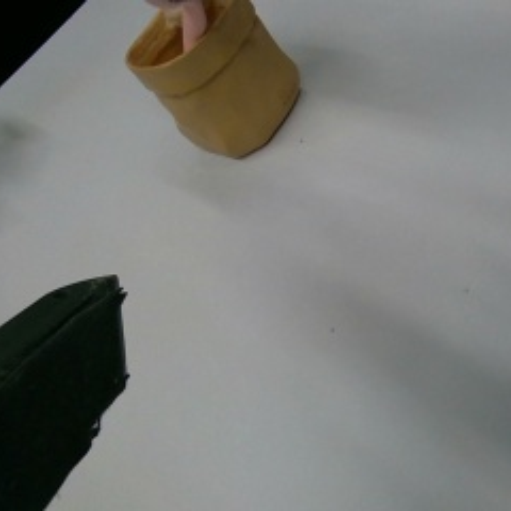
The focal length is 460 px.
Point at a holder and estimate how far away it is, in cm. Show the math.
Pixel: (216, 75)
Endpoints: (171, 112), (268, 33)
Size in the image = √((268 − 171)² + (112 − 33)²) = 125 px
True size ≈ 7.3 cm
Distance from the camera = focal length × true size ÷ size in the image = 460 × 7.3 ÷ 125 = 26.9 cm
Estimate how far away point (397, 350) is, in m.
0.195
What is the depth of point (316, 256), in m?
0.236
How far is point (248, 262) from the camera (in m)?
0.252
